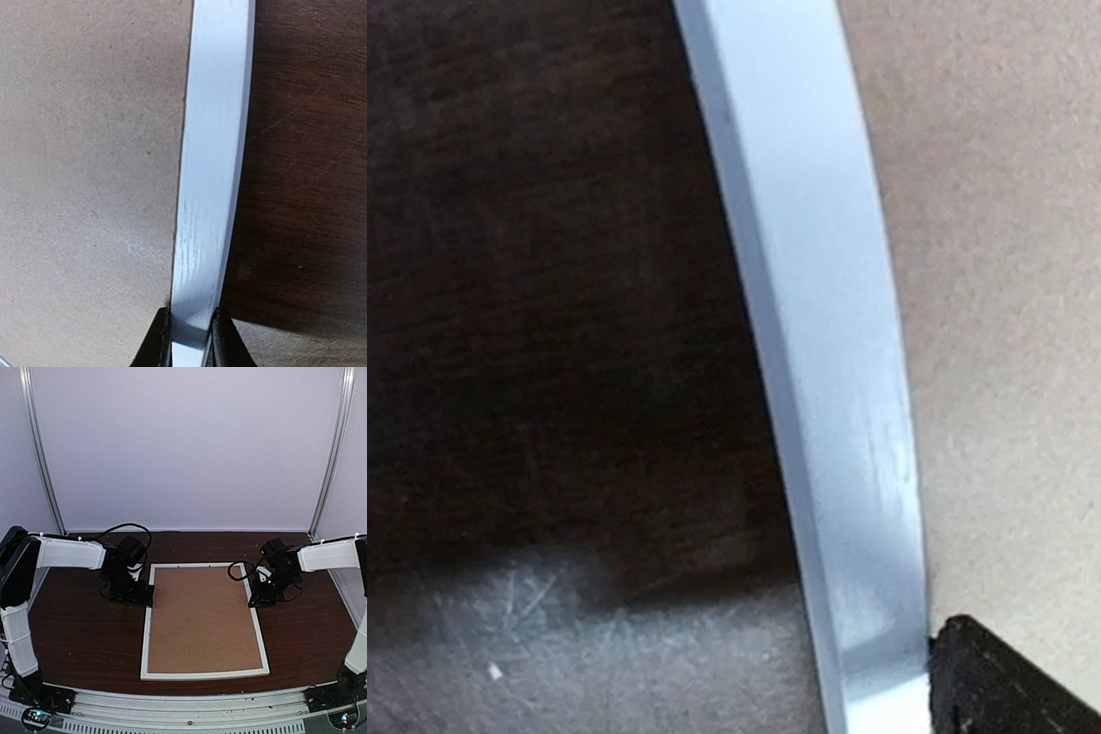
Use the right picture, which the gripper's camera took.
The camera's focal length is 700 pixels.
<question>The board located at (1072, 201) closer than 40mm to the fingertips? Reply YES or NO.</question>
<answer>NO</answer>
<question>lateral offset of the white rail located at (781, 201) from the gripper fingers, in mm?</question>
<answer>right by 18mm</answer>
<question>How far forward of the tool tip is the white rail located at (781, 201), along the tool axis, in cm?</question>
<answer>2cm</answer>
